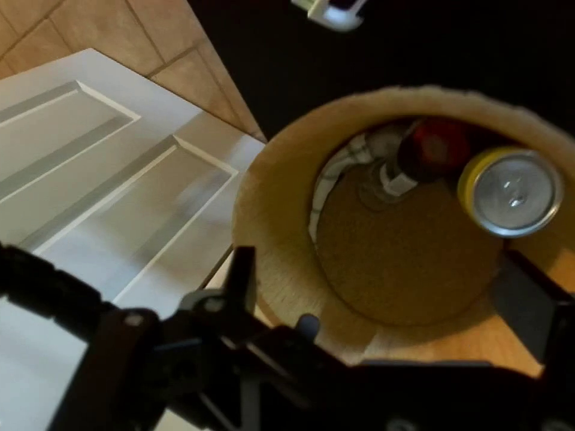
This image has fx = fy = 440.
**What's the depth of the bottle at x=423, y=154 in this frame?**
0.336 meters.

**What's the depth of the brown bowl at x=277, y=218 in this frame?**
0.401 meters.

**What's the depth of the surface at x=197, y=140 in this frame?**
1.146 meters.

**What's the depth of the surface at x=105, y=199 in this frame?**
0.922 meters.

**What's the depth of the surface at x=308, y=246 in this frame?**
0.443 meters.

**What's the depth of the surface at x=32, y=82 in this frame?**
1.074 meters.

